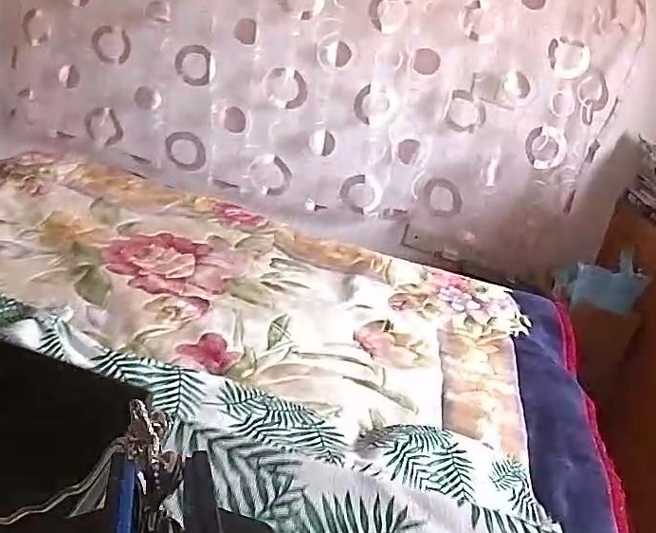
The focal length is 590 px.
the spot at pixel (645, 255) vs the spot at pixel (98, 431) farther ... the spot at pixel (645, 255)
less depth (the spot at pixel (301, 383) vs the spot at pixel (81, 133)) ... the spot at pixel (301, 383)
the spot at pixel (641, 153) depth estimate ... 1.91 meters
